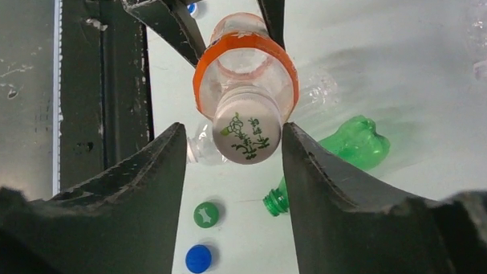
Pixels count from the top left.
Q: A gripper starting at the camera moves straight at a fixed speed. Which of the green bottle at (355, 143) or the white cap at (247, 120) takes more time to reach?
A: the green bottle
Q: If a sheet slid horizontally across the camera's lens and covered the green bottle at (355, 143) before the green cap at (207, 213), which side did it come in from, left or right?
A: right
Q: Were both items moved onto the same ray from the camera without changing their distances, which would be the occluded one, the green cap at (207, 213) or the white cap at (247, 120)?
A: the green cap
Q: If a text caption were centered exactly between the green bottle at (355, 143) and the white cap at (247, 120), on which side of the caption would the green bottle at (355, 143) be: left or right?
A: right
